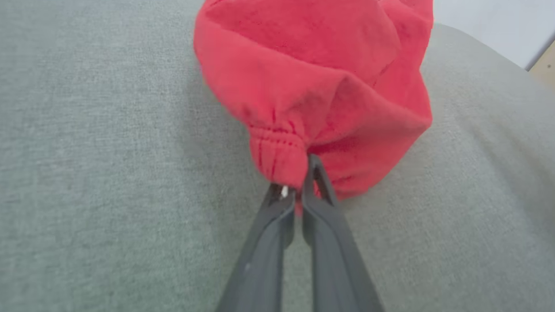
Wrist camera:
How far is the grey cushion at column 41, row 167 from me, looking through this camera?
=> 141 millimeters.
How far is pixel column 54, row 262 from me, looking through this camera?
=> 118 millimeters.
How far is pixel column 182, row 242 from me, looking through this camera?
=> 135 millimeters.
